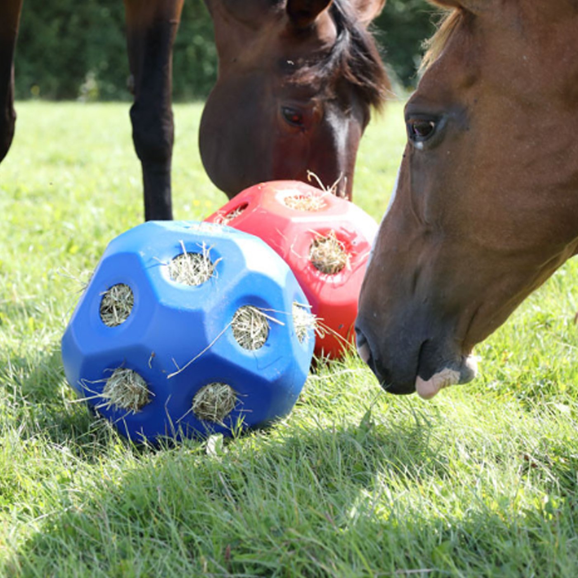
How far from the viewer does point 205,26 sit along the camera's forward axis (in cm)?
4594

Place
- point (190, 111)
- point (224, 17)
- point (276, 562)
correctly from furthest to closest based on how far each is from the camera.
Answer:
point (190, 111) > point (224, 17) > point (276, 562)

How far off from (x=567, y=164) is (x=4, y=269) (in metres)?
5.34

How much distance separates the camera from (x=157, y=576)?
3.60 meters

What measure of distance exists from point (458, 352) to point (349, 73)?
3321 millimetres

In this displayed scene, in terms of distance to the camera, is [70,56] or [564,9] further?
[70,56]

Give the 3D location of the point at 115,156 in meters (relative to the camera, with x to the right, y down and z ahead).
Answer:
(-2.07, -1.59, 18.52)

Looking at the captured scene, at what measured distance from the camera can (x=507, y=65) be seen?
13.2 ft

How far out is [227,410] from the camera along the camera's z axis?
5039 mm

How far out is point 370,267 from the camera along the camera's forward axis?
4.68m

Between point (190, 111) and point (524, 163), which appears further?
point (190, 111)

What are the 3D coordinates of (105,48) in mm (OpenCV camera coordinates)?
(-5351, -7008, 45062)

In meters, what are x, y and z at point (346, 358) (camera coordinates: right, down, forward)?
(0.22, 0.27, 6.09)

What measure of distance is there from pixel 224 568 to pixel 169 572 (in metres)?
0.14

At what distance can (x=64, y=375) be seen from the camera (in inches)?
240

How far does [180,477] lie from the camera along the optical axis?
434 centimetres

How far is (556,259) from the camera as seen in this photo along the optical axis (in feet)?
14.7

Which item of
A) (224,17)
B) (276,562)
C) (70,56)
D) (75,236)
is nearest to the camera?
(276,562)

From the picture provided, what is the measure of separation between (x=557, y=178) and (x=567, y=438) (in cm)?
109

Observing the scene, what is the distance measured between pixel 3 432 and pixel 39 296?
2.93m

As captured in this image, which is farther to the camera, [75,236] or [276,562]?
[75,236]

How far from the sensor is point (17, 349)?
6633 millimetres

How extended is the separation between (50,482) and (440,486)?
1.14 metres
